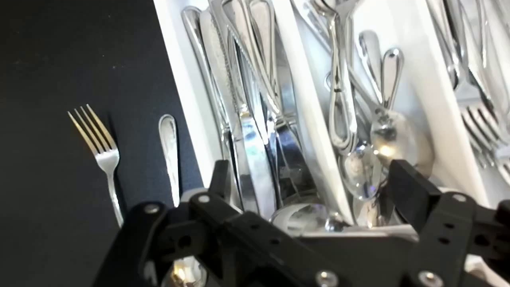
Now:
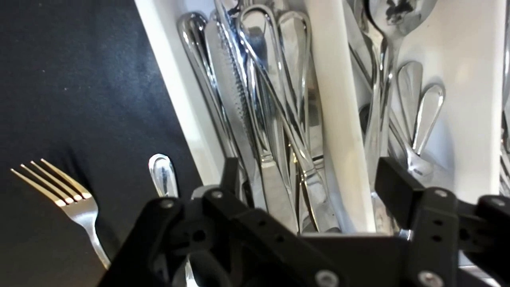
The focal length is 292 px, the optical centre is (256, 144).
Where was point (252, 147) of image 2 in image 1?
[233, 101]
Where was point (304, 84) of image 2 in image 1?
[272, 50]
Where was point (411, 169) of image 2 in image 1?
[382, 125]
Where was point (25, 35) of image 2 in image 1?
[97, 33]
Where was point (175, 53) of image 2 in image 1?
[172, 19]
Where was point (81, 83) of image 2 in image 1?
[122, 62]
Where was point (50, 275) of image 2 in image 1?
[76, 217]
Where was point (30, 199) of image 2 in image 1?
[76, 148]
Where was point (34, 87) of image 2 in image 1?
[95, 65]
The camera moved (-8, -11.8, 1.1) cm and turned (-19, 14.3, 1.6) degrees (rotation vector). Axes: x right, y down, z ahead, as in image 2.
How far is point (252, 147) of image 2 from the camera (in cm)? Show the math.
In image 1: (233, 101)
Lens distortion: small
With the camera's turn undone = (233, 101) rotated by (19, -14.3, -1.6) degrees = (145, -12)
Parallax in y = -12 - 147 = -159 px
Pixels from centre = -12 - 144 = -156 px
Depth = (focal length * move down - pixels from centre * move ahead) / parallax = (292 * (-11.8) - (-156) * 1.1) / (-159) = (-3445.6 - (-171.6)) / (-159) = -3274 / (-159) = 20.6 cm
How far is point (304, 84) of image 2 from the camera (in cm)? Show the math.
In image 1: (272, 50)
Lens distortion: small
With the camera's turn undone = (272, 50) rotated by (19, -14.3, -1.6) degrees = (189, -78)
Parallax in y = -78 - 84 = -162 px
Pixels from centre = -78 - 144 = -222 px
Depth = (focal length * move down - pixels from centre * move ahead) / parallax = (292 * (-11.8) - (-222) * 1.1) / (-162) = (-3445.6 - (-244.2)) / (-162) = -3201.4 / (-162) = 19.8 cm
